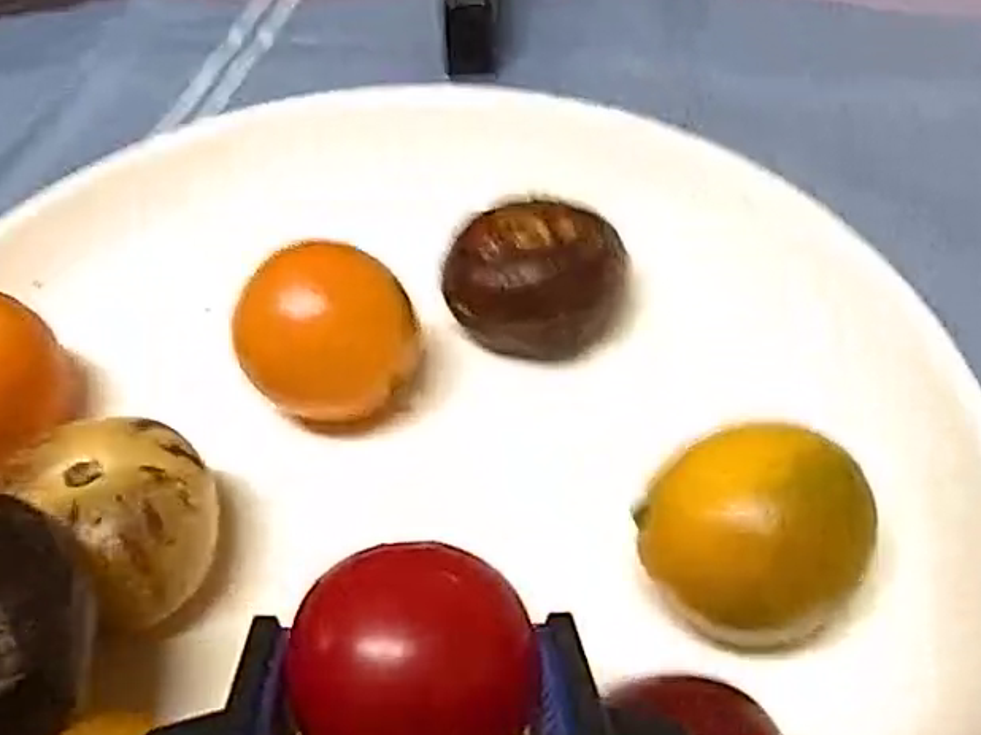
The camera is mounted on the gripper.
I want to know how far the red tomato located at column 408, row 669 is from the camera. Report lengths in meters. About 0.10 m.
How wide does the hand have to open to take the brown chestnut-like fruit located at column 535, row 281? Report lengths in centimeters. About 4 cm.
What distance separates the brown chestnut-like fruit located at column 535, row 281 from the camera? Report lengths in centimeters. About 20 cm.
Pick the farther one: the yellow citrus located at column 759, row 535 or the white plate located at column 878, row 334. The white plate.
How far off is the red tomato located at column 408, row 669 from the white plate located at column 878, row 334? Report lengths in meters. About 0.13 m.
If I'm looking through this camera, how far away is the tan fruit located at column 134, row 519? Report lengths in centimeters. About 16 cm.
